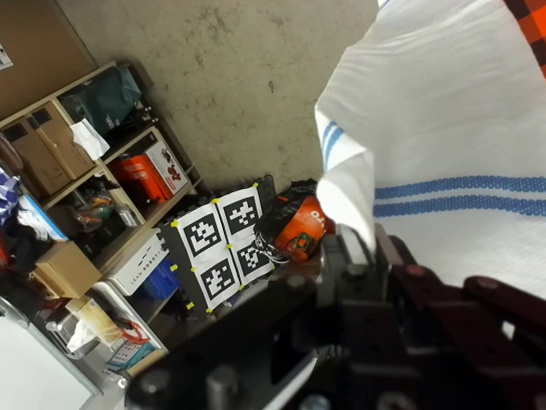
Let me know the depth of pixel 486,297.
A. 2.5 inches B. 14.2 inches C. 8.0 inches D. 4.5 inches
D.
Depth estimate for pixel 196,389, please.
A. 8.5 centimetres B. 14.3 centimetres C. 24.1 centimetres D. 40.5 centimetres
A.
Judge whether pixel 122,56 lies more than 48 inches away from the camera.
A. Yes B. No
A.
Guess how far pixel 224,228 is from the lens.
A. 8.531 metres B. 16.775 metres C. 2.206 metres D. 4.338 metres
C.
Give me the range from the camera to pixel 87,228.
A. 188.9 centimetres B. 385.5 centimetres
A.
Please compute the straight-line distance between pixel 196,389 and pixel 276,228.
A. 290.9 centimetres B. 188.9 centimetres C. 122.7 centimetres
B.
